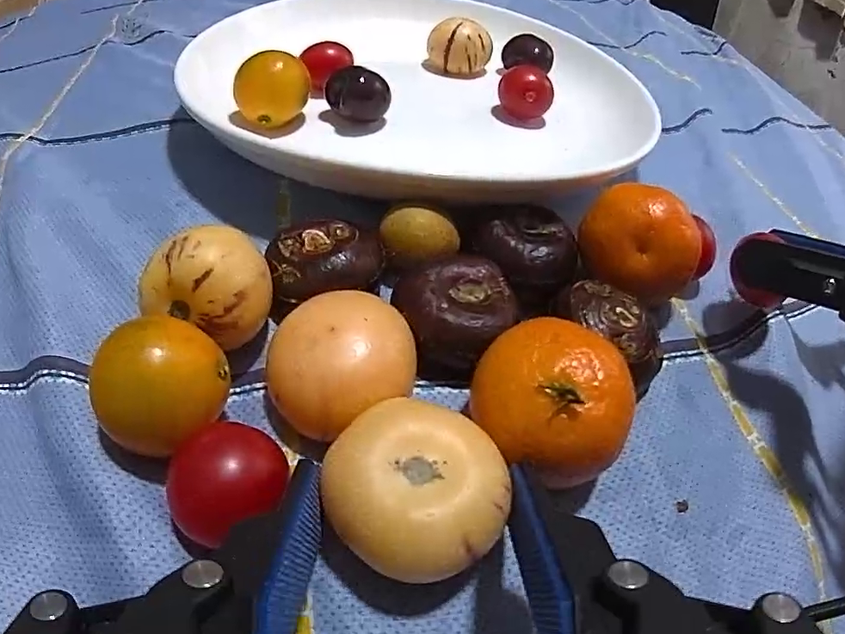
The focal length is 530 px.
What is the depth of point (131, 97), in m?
0.267
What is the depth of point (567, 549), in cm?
8.3
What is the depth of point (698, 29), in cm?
50.2
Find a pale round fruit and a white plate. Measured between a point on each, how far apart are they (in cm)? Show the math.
Pale round fruit: at (413, 482), depth ≈ 10.9 cm
White plate: at (442, 140), depth ≈ 24.2 cm
Offset in the image plane ≈ 12.8 cm
Depth offset = 24.2 − 10.9 = 13.3 cm
Distance = √(offset in the image plane² + depth offset²) = √(12.8² + 13.3²) = 18.5 cm
